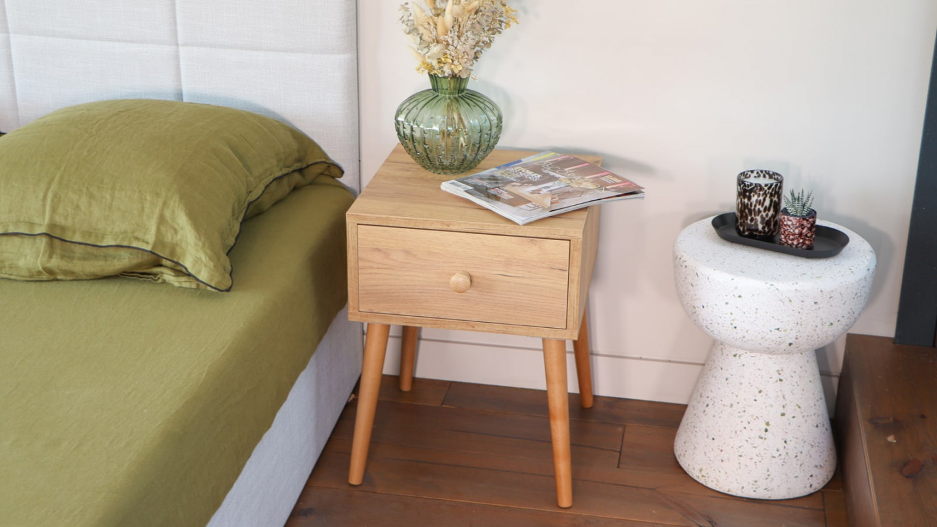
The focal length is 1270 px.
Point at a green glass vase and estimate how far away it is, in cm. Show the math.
Pixel: (448, 125)
Edge pixels: (394, 123), (500, 129)
Span in the image = sqrt((500 - 394)^2 + (129 - 123)^2) = 106 px
Physical span: about 18.5 cm
Depth = focal length * physical span / span in the image = 1270 * 18.5 / 106 = 221.7 cm
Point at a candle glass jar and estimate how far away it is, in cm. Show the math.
Pixel: (758, 203)
Edge pixels: (757, 238), (760, 170)
Span in the image = sqrt((760 - 757)^2 + (238 - 170)^2) = 68 px
Physical span: about 11.8 cm
Depth = focal length * physical span / span in the image = 1270 * 11.8 / 68 = 220.4 cm
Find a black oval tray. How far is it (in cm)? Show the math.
Pixel: (820, 239)
Edge pixels: (712, 227), (845, 246)
Span in the image = sqrt((845 - 712)^2 + (246 - 227)^2) = 134 px
Physical span: about 23.7 cm
Depth = focal length * physical span / span in the image = 1270 * 23.7 / 134 = 224.6 cm
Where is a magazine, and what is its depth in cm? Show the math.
Pixel: (542, 186)
Edge pixels: (444, 189), (643, 187)
Span in the image = sqrt((643 - 444)^2 + (189 - 187)^2) = 199 px
Physical span: about 33.8 cm
Depth = focal length * physical span / span in the image = 1270 * 33.8 / 199 = 215.7 cm
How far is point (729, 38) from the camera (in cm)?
230.2
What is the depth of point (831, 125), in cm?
232.7
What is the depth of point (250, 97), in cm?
242.0
